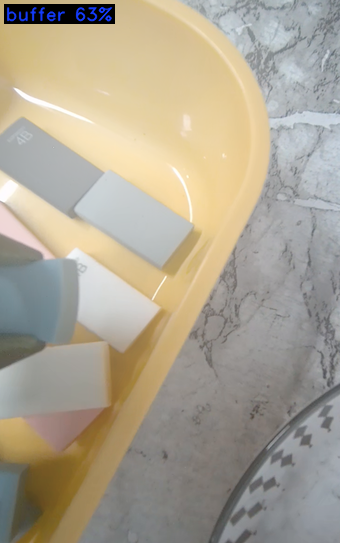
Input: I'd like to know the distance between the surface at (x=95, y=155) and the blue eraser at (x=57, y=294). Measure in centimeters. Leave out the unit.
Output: 9.9
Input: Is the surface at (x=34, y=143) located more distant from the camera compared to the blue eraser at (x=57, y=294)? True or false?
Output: true
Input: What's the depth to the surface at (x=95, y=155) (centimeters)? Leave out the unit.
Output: 16.3
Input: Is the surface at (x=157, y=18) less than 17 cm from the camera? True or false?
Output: true
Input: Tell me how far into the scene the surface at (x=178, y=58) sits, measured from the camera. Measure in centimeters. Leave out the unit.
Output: 11.4
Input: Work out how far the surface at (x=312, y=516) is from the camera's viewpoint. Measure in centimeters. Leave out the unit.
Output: 12.2
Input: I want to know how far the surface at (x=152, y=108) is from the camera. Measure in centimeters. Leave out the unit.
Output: 14.5
